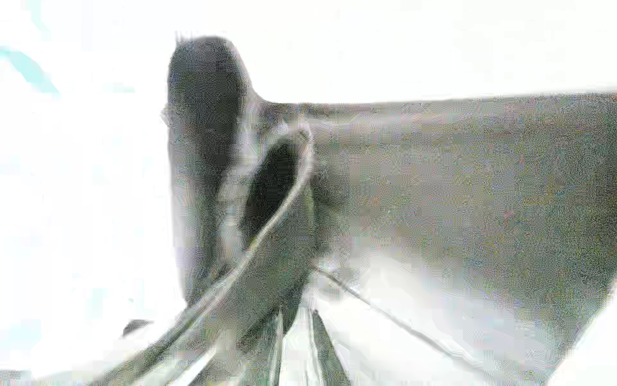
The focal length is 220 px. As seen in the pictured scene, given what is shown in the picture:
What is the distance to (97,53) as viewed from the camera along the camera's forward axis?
0.495 meters

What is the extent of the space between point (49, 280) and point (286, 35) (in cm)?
71.9

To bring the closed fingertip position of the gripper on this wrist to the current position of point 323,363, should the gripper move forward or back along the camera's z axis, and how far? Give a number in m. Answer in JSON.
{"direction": "back", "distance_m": 0.026}

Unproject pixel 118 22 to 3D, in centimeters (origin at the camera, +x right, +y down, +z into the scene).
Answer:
(-41.6, -37.4, 50.1)

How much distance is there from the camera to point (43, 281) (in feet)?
1.633

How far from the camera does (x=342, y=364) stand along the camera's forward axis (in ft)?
0.208

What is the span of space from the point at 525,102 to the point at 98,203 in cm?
76.3

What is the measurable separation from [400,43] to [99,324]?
2.838 ft

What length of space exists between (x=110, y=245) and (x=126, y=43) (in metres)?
0.478

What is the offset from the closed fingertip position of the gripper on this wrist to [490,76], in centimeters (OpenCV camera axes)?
(11.3, -11.5, 3.2)

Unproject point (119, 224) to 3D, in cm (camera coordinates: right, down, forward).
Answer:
(-48.1, 7.6, 58.3)

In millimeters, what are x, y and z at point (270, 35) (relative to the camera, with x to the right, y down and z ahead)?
(-35, -186, 271)

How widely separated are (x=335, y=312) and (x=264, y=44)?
29.5 cm

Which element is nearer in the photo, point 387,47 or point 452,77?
point 452,77

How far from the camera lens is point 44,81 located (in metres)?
0.450

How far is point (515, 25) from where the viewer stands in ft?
0.399

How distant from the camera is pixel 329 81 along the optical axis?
0.206m

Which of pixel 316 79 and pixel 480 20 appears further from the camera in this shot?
pixel 316 79

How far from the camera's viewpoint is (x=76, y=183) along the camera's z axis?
51.2 centimetres

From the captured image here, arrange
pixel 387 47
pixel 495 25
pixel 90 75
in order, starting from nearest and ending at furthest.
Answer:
1. pixel 495 25
2. pixel 387 47
3. pixel 90 75

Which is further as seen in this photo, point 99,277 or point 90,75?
point 99,277

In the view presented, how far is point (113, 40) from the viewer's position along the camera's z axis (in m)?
0.507

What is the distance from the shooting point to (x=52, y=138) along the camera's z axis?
18.63 inches

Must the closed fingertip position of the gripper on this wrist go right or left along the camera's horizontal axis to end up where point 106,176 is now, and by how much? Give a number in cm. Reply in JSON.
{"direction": "left", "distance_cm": 48.6}

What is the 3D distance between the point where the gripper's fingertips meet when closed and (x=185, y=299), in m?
0.051

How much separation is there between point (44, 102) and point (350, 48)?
64.2cm

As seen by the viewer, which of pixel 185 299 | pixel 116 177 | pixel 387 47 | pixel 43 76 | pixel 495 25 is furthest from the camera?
pixel 116 177
